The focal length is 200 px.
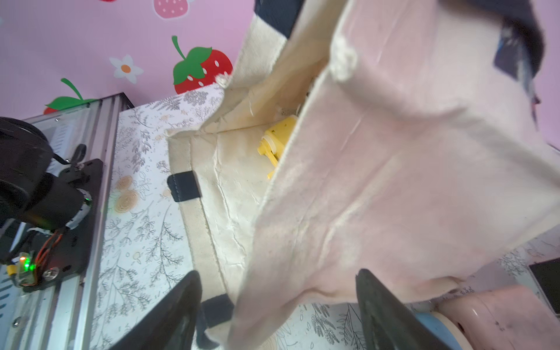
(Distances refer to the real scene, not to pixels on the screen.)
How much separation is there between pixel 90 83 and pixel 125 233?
39.2 cm

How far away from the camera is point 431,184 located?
117 millimetres

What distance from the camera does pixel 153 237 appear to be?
28.9cm

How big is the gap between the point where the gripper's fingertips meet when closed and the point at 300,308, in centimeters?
16.5

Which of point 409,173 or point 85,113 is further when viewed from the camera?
point 85,113

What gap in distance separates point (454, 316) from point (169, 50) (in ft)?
2.149

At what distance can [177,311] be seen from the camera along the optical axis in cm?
7.5

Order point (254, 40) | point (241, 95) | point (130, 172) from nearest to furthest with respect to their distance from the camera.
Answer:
1. point (254, 40)
2. point (241, 95)
3. point (130, 172)

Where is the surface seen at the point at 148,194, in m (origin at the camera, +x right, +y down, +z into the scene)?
(-0.216, 0.035, 0.331)

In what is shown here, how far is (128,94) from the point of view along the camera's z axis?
510mm

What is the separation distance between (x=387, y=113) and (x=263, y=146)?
0.774 ft

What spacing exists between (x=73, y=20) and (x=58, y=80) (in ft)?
0.441

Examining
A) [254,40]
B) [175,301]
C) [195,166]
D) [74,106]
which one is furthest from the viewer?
[74,106]

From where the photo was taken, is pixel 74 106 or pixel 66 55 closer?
pixel 66 55

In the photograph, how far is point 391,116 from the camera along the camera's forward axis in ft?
0.263

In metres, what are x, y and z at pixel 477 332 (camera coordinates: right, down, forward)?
(0.169, 0.125, 0.164)

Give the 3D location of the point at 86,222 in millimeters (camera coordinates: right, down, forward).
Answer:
(-291, 71, 298)

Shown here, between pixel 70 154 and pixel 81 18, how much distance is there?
25.2cm

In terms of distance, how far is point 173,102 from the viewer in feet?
1.544

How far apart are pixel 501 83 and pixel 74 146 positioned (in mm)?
613

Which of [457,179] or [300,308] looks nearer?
[457,179]

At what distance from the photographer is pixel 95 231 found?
30.0 centimetres

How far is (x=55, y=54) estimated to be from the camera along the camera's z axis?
41.0 centimetres

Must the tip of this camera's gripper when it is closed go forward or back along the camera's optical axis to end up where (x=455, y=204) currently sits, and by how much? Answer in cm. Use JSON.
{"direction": "forward", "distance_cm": 3.0}

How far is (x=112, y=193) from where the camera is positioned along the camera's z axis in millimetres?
339

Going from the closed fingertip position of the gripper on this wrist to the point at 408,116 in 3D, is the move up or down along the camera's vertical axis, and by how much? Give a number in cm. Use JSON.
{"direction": "up", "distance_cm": 7.2}

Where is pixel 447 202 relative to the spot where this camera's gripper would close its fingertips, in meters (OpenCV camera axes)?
(0.109, -0.033, 0.030)
